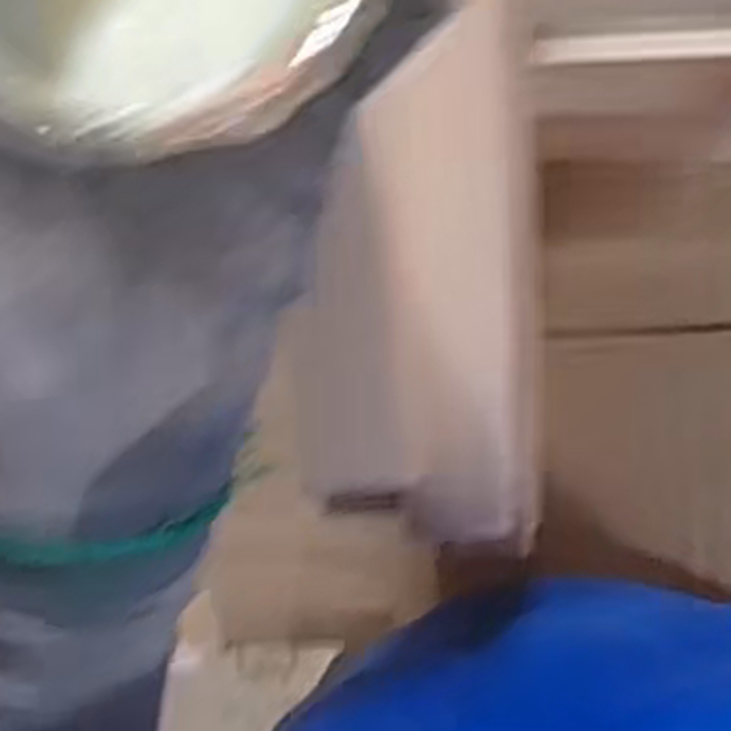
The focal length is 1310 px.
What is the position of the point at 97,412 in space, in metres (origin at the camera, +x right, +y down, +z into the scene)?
(-0.049, 0.009, 0.250)

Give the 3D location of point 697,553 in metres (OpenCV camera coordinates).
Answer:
(0.171, 0.096, 0.658)

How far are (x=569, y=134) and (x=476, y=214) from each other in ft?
0.955

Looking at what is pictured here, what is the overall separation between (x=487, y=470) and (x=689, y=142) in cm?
31.8

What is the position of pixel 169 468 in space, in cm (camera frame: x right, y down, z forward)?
(-3.9, 2.1, 26.9)

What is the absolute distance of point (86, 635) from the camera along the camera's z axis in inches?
11.52

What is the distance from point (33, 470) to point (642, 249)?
44.6 centimetres

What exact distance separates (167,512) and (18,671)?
0.172 ft

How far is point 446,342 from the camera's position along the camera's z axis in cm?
35.9

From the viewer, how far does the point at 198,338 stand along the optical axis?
0.257 meters

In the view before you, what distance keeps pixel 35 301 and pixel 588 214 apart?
0.440m

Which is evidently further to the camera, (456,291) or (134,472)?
(456,291)

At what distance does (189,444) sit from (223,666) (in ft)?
1.544

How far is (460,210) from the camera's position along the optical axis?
35.2cm

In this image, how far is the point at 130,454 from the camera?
26.1 cm

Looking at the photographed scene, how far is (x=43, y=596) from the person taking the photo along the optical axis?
0.281 metres

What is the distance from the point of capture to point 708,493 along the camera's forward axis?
65.7 cm

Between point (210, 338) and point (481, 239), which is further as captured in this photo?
point (481, 239)

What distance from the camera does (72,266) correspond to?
0.790 feet

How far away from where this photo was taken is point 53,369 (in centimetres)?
24.1
